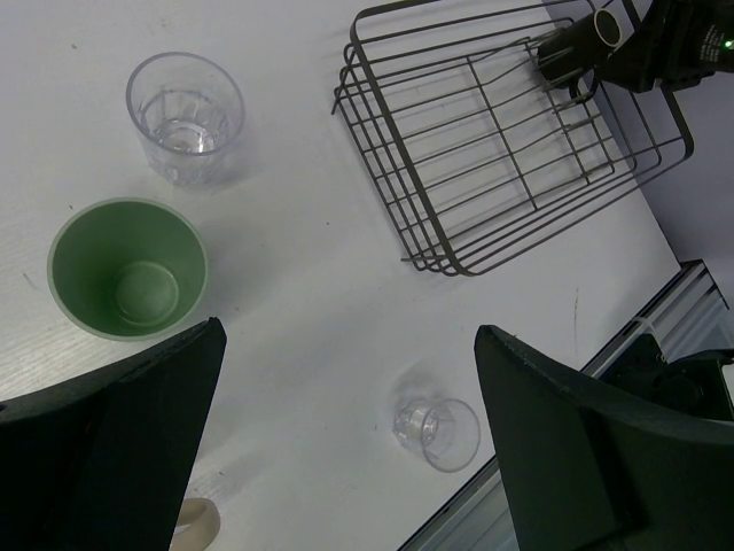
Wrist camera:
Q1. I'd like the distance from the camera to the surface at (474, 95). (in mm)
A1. approximately 568 millimetres

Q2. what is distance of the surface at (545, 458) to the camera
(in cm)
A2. approximately 9.3 centimetres

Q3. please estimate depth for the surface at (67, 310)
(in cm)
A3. approximately 24.9 centimetres

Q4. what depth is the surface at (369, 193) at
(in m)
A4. approximately 0.485 metres

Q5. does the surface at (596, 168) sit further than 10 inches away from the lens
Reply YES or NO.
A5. YES

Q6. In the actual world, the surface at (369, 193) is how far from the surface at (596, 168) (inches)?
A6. approximately 14.4 inches

